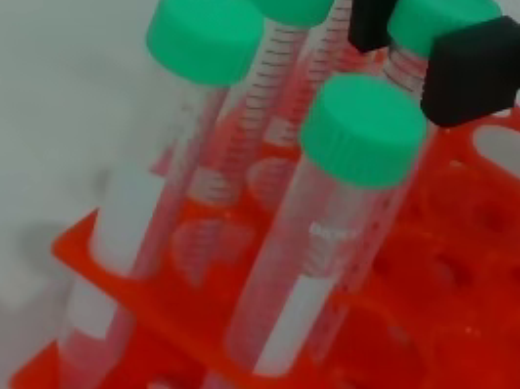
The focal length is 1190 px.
Cutting the print down the middle and keeping only the right piece, would you still have most of the green cap near 366,129?
[A] yes [B] no
A
If this photo were flipped top to bottom, which half would the green cap near 366,129 appear in, left or right?
[A] right [B] left
A
Suppose the image is rotated 180 degrees. Which of the green cap near 366,129 or the test tube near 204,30 would end up nearer the top edge?
[A] the green cap [B] the test tube
A
